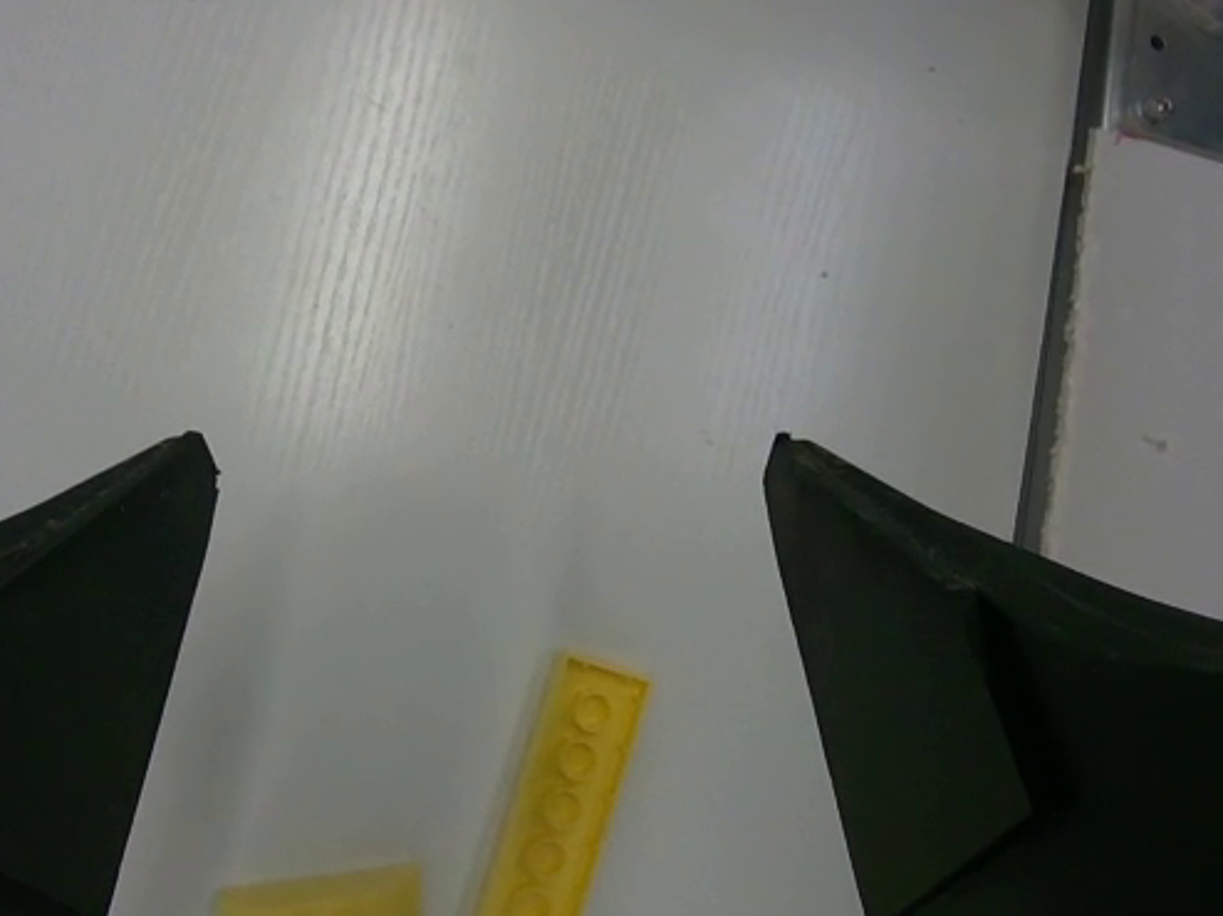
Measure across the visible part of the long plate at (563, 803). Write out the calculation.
Actual size ~ 3.3 cm
Edge pixels: (512, 792), (609, 821)
Apparent size = sqrt((609 - 512)**2 + (821 - 792)**2) = 101 px
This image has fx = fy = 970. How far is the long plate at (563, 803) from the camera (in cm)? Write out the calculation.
Distance from the camera = focal length * actual size / apparent size = 970 * 3.3 / 101 = 31.7 cm
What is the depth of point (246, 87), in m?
0.334
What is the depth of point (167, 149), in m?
0.326
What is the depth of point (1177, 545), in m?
0.368
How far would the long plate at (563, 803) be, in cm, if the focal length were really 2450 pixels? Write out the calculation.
Distance from the camera = focal length * actual size / apparent size = 2450 * 3.3 / 101 = 80.0 cm
